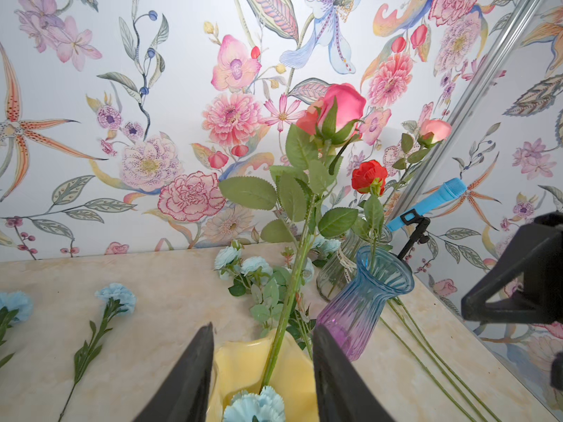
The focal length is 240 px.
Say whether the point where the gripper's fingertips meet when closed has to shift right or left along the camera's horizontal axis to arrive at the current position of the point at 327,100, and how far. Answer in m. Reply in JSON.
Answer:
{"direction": "right", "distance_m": 0.056}

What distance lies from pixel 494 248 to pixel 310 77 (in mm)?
684

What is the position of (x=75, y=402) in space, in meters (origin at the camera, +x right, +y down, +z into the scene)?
(-0.298, 0.259, 0.325)

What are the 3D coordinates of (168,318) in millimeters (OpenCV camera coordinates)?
(-226, 198, 458)

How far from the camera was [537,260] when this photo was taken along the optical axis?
0.545 feet

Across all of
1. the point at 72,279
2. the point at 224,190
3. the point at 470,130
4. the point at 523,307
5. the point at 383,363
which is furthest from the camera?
the point at 470,130

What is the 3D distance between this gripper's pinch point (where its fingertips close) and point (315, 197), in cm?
18.3

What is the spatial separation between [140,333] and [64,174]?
0.306 m

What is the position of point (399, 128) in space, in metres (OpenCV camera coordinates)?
(0.339, -0.225, 0.707)

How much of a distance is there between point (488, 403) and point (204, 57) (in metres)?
0.860

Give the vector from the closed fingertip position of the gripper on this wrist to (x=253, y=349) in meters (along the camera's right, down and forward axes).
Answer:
(-0.023, 0.084, 0.147)

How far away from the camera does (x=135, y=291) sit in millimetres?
478

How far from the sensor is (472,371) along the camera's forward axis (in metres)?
0.593

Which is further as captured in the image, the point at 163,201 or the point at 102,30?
the point at 163,201

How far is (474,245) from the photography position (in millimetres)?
759

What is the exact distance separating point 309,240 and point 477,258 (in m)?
0.733

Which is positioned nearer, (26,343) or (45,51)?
(45,51)

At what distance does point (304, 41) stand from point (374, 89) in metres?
0.230

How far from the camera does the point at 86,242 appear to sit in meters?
0.488

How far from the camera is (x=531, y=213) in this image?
0.654 m

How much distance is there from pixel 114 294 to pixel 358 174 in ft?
1.745

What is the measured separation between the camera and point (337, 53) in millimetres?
503

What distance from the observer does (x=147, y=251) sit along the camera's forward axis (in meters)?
0.566

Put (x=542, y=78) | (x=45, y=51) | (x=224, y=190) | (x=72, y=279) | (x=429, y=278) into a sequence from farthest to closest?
(x=429, y=278) → (x=542, y=78) → (x=72, y=279) → (x=45, y=51) → (x=224, y=190)

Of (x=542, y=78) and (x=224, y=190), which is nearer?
(x=224, y=190)

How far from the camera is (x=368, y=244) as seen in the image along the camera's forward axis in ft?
1.643

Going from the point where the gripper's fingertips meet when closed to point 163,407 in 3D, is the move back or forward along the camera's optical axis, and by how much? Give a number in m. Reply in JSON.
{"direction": "back", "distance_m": 0.038}
